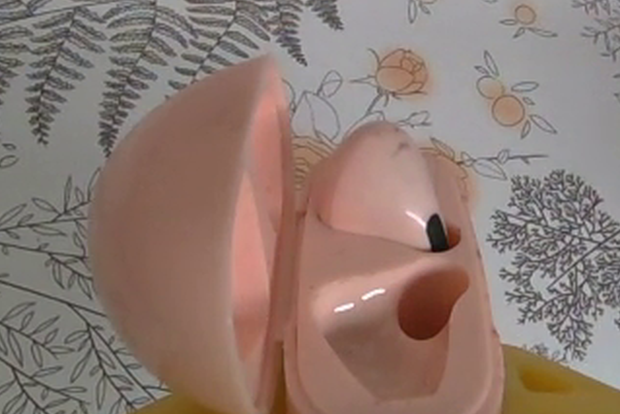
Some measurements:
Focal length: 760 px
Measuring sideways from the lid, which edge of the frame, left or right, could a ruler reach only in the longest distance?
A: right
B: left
A
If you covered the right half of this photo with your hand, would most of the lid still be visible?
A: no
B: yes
B
